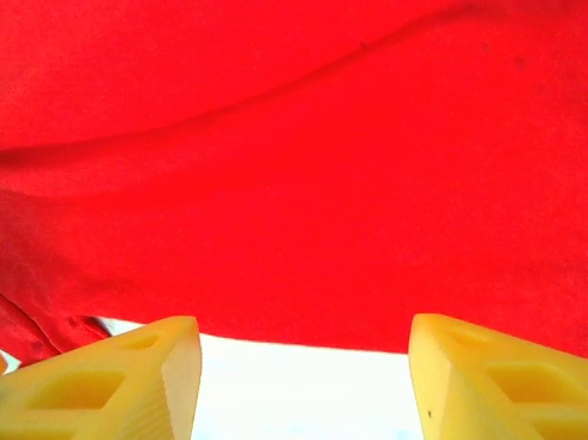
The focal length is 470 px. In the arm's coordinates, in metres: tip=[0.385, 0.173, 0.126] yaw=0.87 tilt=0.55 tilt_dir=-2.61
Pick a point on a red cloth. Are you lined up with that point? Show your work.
Red cloth: at (305, 107)
Spot straight below the gripper: (442, 181)
Error right in the picture ≈ -0.060 m
Error up in the picture ≈ 0.026 m
Picture right, in the arm's axes = (cos(yaw), sin(yaw)) = (cos(0.87), sin(0.87)) = (0.645, 0.764)
Picture up, in the arm's axes = (-sin(yaw), cos(yaw)) = (-0.764, 0.645)
Move = error right × picture right + error up × picture up = -0.060 × (0.645, 0.764) + 0.026 × (-0.764, 0.645) = (-0.059, -0.029) m
New position = tip + move = (0.385, 0.173) + (-0.059, -0.029) = (0.326, 0.144) m
Distance to move = √((-0.059)² + (-0.029)²) = 0.066 m
Lined up (within 0.02 m)? 0.066 ≥ 0.02, so no
